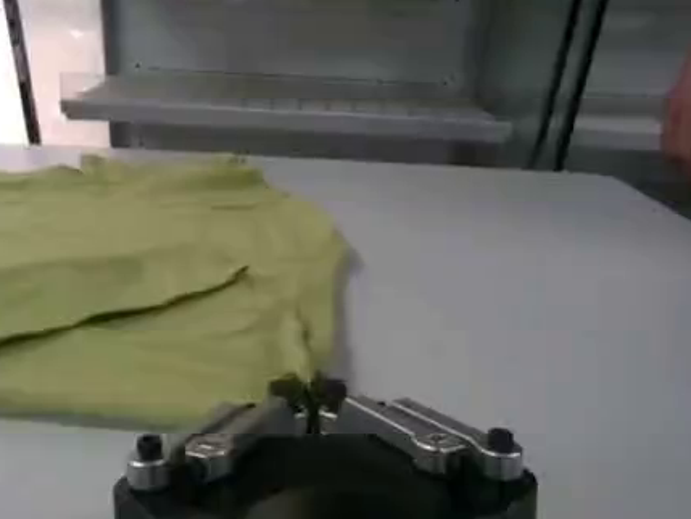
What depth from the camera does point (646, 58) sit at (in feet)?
4.600

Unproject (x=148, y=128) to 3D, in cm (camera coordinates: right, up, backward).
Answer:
(-51.9, 34.6, -137.2)

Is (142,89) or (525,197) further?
(142,89)

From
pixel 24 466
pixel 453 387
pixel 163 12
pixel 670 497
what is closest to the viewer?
pixel 24 466

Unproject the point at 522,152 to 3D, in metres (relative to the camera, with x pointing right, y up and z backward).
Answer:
(0.341, 0.207, -1.078)

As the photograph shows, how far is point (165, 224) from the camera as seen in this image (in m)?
0.373

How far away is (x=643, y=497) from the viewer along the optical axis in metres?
0.200

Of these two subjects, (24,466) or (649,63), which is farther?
(649,63)

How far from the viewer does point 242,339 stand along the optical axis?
0.258 meters

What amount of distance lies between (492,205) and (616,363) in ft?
0.722

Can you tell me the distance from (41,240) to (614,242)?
0.411 m

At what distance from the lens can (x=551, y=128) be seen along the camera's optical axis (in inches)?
39.56

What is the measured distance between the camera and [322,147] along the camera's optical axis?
1.434 meters

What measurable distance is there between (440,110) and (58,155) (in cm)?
84.3

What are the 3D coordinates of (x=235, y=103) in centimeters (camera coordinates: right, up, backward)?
(-22.5, 31.6, -108.0)

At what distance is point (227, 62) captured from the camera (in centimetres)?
135.1

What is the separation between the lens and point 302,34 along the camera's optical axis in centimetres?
133.6

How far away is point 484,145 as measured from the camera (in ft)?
4.277

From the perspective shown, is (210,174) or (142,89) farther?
(142,89)

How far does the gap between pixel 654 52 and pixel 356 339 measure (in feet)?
4.779

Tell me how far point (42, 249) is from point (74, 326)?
9.9 cm

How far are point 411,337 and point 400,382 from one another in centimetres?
3.9

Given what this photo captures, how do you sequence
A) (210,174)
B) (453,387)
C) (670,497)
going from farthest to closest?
(210,174) → (453,387) → (670,497)
